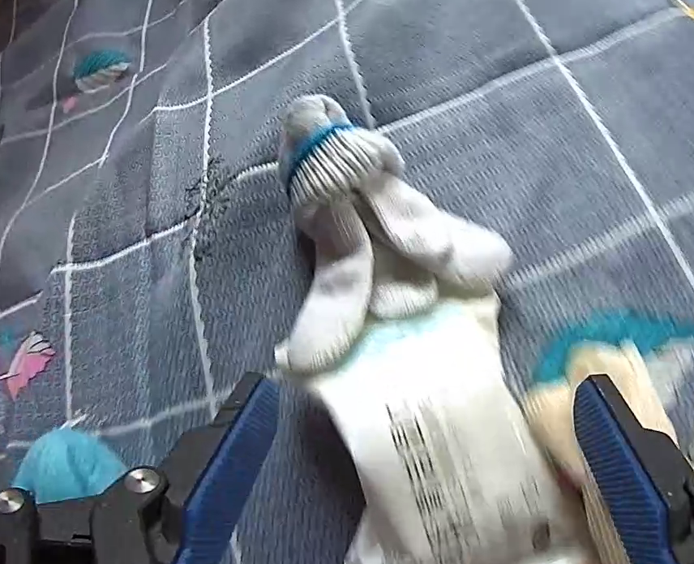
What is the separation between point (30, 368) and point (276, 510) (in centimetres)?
18.2

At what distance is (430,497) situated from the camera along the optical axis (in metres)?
0.13

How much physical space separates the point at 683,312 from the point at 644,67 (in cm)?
13.2

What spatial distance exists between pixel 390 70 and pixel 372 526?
0.732 feet

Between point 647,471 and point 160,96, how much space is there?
0.35 m

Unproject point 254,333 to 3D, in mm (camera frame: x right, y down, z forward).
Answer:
(-42, 23, 224)

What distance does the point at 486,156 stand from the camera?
0.22 meters

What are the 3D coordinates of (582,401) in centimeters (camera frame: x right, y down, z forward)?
(5.5, 2.9, 10.6)

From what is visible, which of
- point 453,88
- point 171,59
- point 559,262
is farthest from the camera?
point 171,59

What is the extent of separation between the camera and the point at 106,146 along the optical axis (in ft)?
1.13

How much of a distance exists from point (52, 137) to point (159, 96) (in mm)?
176

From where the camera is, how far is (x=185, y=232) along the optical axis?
0.26 m

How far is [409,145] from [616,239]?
10.9 cm

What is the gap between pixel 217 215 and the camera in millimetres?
257

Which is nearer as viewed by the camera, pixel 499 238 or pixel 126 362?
pixel 499 238

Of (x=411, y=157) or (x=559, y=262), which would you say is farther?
(x=411, y=157)

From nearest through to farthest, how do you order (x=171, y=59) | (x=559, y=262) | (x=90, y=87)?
(x=559, y=262) → (x=171, y=59) → (x=90, y=87)

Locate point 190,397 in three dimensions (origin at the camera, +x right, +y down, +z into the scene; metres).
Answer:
(-0.074, 0.054, 0.221)

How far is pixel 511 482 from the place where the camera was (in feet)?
0.44

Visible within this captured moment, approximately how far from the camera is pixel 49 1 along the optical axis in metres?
0.60

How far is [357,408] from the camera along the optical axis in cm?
14.8

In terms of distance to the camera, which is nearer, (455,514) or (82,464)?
(455,514)

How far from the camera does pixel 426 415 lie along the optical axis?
14.2 centimetres
